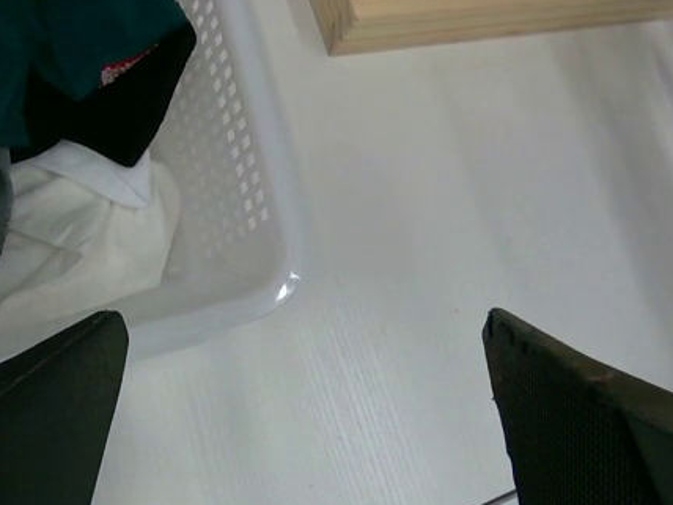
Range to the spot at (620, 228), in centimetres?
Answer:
53.5
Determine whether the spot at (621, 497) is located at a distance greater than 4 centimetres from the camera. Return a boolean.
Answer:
true
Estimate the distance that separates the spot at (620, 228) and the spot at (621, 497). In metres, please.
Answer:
0.495
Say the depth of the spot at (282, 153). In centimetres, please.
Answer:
32.1
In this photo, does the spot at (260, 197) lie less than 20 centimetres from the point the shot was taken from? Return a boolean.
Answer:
false
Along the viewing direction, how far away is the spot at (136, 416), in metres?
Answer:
0.357
